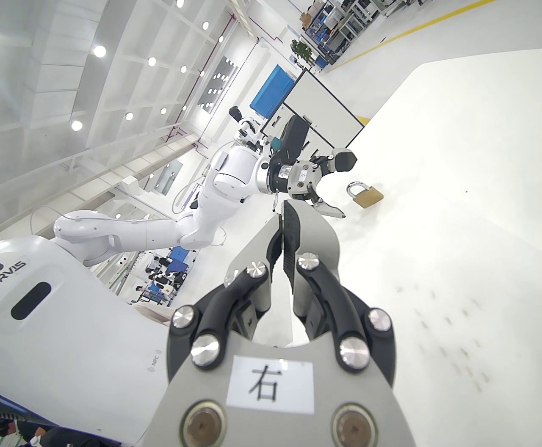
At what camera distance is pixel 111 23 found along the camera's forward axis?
2.776 m

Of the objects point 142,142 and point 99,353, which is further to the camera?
point 142,142

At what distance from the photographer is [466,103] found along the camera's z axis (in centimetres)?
30.4

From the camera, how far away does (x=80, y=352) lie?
30.3 centimetres

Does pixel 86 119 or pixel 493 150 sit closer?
pixel 493 150

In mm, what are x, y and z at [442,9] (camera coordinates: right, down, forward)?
(2021, -2469, 2134)

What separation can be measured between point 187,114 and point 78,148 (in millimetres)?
3099

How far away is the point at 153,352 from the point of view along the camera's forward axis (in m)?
0.373

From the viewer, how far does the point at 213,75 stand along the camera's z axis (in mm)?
5609

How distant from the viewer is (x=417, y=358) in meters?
0.195

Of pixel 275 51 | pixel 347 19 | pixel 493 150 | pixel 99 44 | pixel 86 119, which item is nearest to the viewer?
pixel 493 150

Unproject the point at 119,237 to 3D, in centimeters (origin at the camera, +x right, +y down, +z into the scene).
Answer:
(-40.1, 6.1, 50.4)

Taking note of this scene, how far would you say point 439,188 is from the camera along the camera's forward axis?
27.8cm

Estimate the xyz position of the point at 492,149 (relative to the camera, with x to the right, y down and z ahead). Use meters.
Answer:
(0.276, -0.082, 0.238)

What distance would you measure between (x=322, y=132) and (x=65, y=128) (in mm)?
4267

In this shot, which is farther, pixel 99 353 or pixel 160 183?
pixel 160 183

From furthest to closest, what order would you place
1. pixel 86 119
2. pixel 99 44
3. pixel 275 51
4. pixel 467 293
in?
1. pixel 275 51
2. pixel 86 119
3. pixel 99 44
4. pixel 467 293

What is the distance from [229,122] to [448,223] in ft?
21.415

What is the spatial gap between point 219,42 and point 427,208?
7.149 meters

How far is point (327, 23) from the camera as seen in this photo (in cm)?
464.9

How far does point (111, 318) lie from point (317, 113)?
2.183 metres

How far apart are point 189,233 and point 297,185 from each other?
346 mm

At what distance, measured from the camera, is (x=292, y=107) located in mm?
1994
